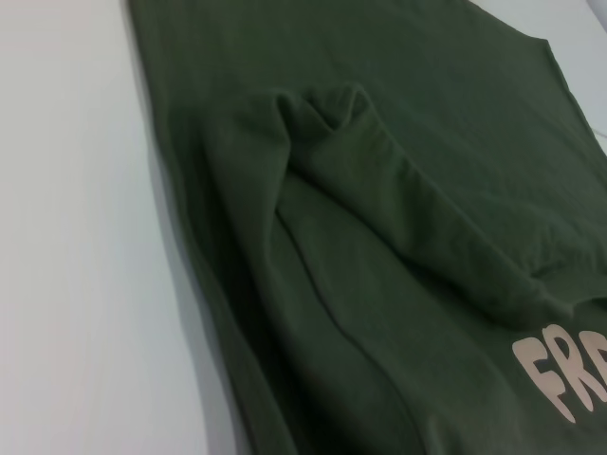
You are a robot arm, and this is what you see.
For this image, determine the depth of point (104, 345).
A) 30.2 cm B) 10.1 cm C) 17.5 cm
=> C
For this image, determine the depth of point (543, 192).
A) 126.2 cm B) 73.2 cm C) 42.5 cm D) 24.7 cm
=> C
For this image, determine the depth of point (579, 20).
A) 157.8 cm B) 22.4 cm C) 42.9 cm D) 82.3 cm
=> D
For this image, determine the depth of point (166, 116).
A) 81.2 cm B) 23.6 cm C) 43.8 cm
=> B
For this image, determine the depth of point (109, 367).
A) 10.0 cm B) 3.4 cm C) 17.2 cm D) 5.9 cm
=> C
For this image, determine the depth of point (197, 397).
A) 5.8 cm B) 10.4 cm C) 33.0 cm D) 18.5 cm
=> D
